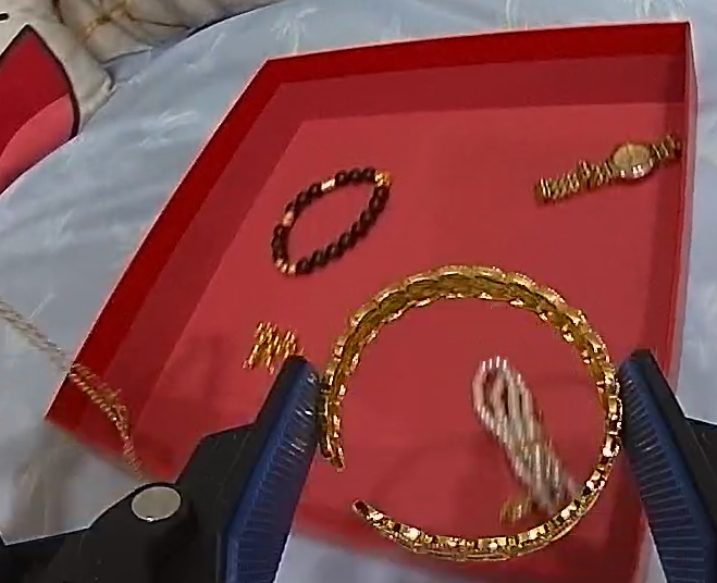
the point at [693, 325] further from lens than the point at [496, 102]
Options: Yes | No
No
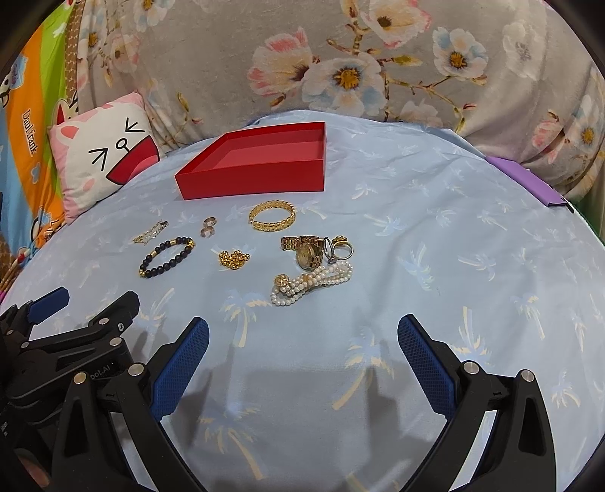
the point at [416, 102] further from lens than the point at [226, 110]
Options: Yes | No
No
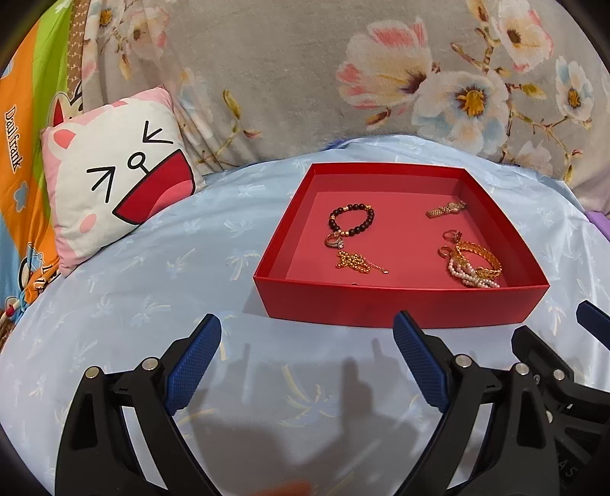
the point at [442, 358] further from lens than the point at [245, 173]
Options: Yes | No
No
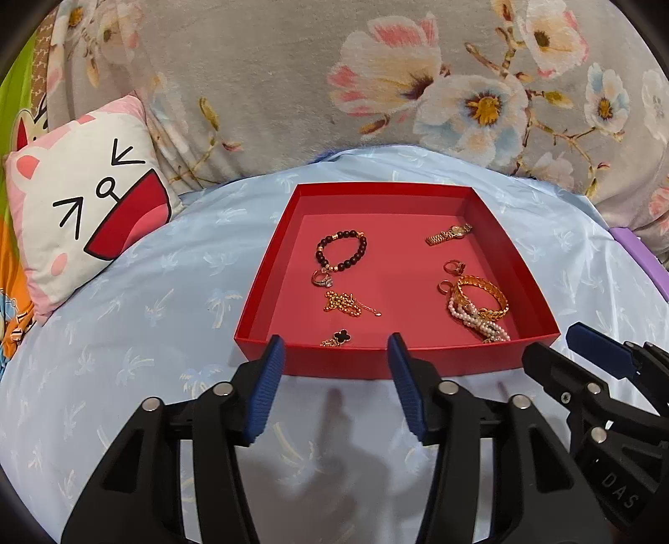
the point at [238, 392] further from lens than the point at [122, 361]
Options: Yes | No
No
